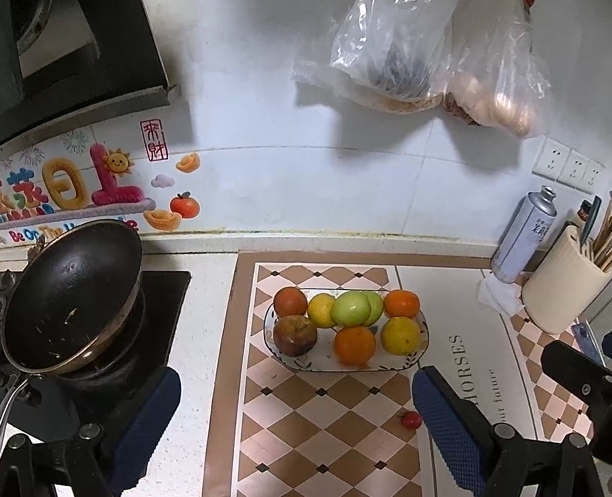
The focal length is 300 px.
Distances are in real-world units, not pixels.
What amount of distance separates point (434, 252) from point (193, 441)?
1.986 feet

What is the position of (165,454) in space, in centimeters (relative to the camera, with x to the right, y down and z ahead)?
(-20.2, 29.0, 31.6)

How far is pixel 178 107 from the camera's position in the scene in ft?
1.345

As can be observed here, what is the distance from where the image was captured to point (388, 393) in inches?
16.07

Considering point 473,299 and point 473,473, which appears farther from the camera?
point 473,299

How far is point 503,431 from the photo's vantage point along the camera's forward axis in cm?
6.0

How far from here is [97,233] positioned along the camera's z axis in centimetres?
46.0

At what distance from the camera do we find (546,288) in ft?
1.545

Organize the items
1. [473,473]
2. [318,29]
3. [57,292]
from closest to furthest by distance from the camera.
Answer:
1. [473,473]
2. [318,29]
3. [57,292]

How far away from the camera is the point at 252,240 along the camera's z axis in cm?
60.5

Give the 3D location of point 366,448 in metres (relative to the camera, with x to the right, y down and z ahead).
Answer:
(0.089, 0.279, 0.344)

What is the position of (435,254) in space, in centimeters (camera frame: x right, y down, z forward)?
(29.8, 0.8, 63.8)

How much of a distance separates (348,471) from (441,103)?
1.867ft

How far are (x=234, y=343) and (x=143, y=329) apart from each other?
0.576ft

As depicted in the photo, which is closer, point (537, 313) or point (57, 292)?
point (57, 292)

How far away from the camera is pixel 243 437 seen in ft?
1.149

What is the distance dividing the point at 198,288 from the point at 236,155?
0.261 meters

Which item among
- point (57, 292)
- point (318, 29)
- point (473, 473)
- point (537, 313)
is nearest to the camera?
point (473, 473)

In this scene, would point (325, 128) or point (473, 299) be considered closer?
point (325, 128)

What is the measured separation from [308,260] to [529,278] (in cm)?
52.2

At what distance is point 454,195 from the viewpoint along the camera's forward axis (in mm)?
541

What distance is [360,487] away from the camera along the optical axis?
30.1 centimetres

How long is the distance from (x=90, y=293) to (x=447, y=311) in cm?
68.6
